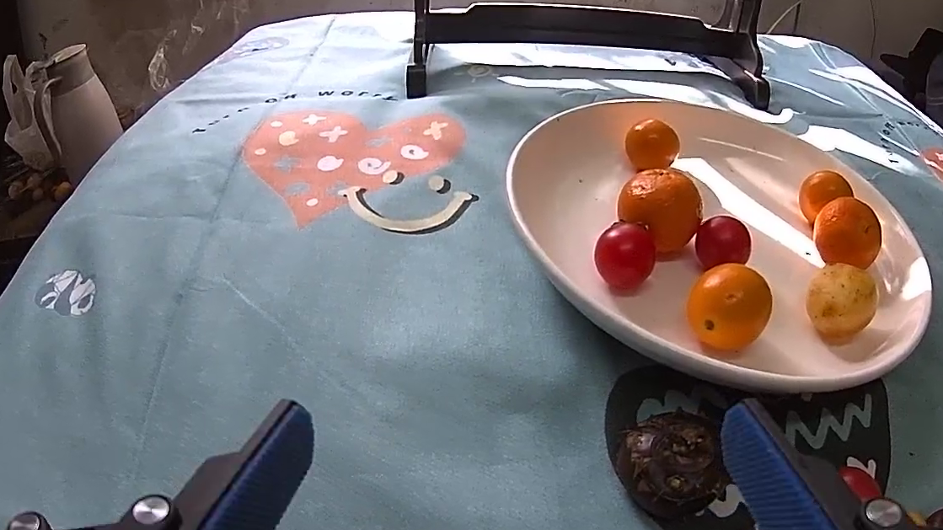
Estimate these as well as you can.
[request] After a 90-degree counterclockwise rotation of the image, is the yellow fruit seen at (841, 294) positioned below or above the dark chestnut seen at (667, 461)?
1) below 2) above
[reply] 2
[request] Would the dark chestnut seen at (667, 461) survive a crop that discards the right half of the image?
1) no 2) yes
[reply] 1
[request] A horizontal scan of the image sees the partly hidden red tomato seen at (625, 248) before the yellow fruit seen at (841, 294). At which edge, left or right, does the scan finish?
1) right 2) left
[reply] 1
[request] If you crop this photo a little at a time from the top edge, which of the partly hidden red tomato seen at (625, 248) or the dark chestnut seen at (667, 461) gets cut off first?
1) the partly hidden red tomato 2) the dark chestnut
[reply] 1
